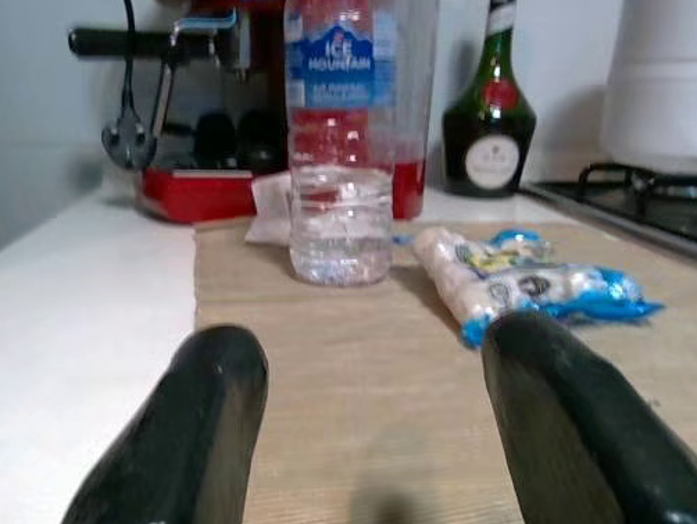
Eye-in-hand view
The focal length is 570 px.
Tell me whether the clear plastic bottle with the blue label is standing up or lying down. The clear plastic bottle is standing upright.
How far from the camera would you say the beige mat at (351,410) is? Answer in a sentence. In this image, the depth of the beige mat at (351,410) is roughly 20.5 cm.
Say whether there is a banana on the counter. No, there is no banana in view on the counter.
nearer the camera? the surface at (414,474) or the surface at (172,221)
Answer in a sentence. Of the surface at (414,474) and the surface at (172,221), nearest the camera position is the surface at (414,474).
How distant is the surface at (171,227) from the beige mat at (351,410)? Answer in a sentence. The real-world distance between the beige mat at (351,410) and the surface at (171,227) is approximately 28.2 cm.
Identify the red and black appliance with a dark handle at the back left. It looks like an espresso machine.
